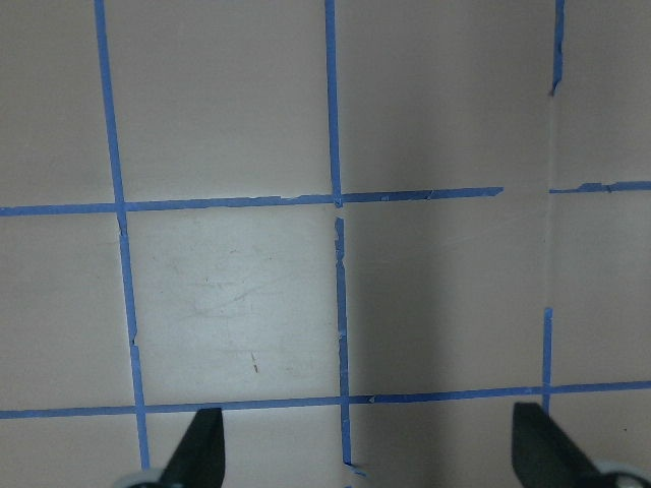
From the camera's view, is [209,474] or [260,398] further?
[260,398]

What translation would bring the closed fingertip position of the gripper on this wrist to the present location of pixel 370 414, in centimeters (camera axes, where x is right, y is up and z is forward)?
(3.8, -14.4, 40.4)

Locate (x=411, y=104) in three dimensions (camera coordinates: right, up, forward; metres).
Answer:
(0.090, 0.154, 0.513)

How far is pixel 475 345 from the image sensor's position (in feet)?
1.819

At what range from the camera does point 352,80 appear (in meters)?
0.508

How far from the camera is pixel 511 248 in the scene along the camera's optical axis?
0.539 metres

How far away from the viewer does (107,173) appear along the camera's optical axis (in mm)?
517

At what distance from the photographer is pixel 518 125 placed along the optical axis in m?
0.519

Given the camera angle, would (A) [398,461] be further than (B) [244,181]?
Yes

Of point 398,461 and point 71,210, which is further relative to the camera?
point 398,461

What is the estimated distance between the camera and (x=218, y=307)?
541mm

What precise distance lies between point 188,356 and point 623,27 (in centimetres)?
60.4

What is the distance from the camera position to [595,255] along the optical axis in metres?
0.542

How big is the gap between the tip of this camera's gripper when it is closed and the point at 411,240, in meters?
0.389

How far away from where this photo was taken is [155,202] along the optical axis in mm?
523

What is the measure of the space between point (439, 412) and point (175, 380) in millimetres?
316

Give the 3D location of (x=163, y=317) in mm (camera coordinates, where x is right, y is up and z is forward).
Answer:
(-189, -83, 542)

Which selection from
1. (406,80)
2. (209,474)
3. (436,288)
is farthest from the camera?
(436,288)

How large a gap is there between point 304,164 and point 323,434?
0.321 m

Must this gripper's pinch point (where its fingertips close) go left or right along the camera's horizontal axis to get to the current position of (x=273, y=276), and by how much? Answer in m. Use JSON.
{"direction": "left", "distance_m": 0.075}

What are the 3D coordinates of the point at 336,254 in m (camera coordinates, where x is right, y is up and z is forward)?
(0.009, -0.010, 0.535)

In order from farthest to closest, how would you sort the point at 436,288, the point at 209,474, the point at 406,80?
the point at 436,288 > the point at 406,80 > the point at 209,474

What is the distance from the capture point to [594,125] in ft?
1.708

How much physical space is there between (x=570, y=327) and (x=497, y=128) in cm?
24.8

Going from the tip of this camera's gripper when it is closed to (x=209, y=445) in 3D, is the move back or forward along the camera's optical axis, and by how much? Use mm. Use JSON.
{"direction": "back", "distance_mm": 32}

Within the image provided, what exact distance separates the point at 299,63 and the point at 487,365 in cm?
40.6

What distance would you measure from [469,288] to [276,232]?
0.758ft
